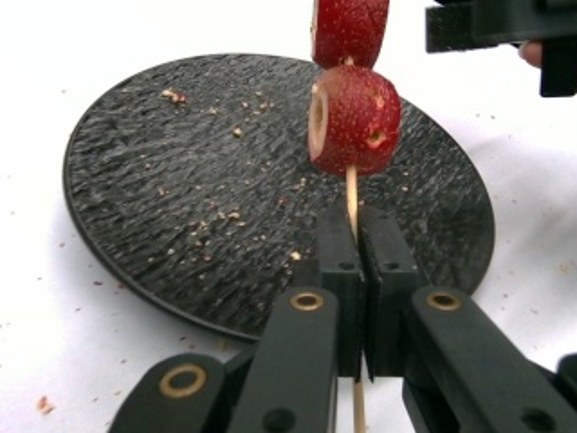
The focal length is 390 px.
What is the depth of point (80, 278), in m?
0.154
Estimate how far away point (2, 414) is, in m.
0.119
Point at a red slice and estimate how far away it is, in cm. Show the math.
Location: (356, 109)
Edges: (354, 65), (354, 165)
Span in pixels = 165 − 65 = 100 px
Actual span ≈ 2.3 cm
Depth = focal length × actual span ÷ span in pixels = 390 × 2.3 ÷ 100 = 9.0 cm
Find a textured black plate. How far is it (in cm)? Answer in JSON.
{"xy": [195, 201], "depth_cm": 17.9}
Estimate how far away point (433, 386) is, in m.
0.064
